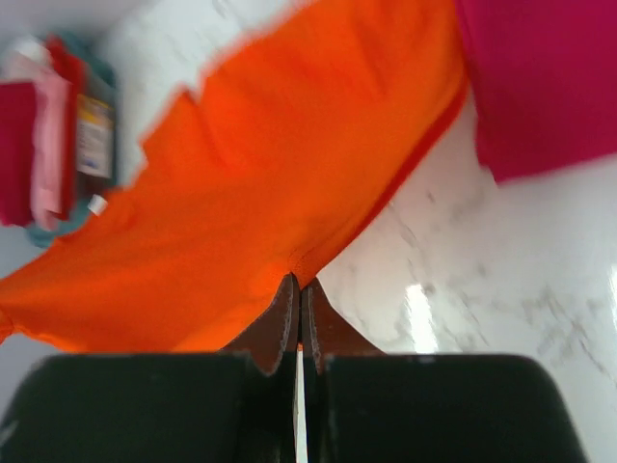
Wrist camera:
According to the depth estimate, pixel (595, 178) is 27.2 cm from the camera.
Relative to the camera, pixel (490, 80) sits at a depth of 28.8 cm.
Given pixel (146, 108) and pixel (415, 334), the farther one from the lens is pixel (146, 108).
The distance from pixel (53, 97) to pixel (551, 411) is 67.0 cm.
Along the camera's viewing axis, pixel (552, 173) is 28.6 cm out.
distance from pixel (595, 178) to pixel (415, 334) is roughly 19.1 cm
